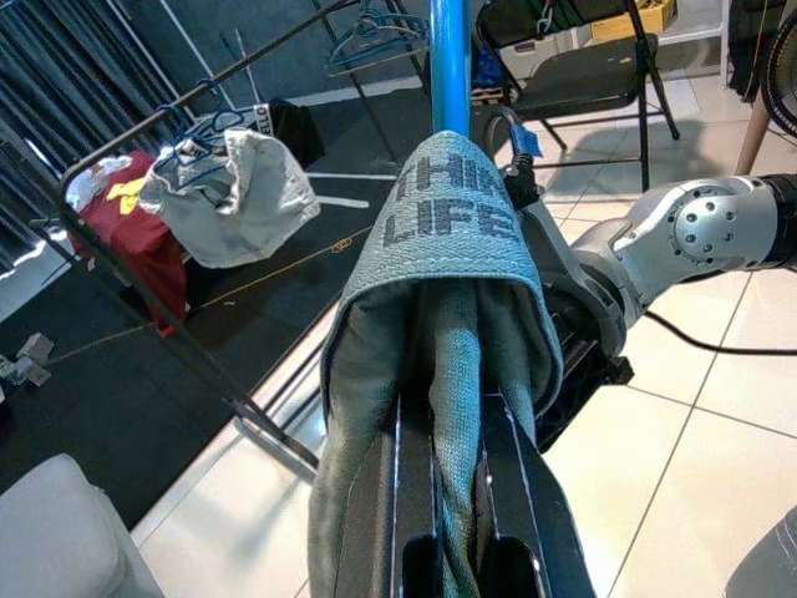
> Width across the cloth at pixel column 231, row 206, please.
Roughly 244 mm
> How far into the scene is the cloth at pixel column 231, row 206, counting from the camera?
Roughly 1077 mm
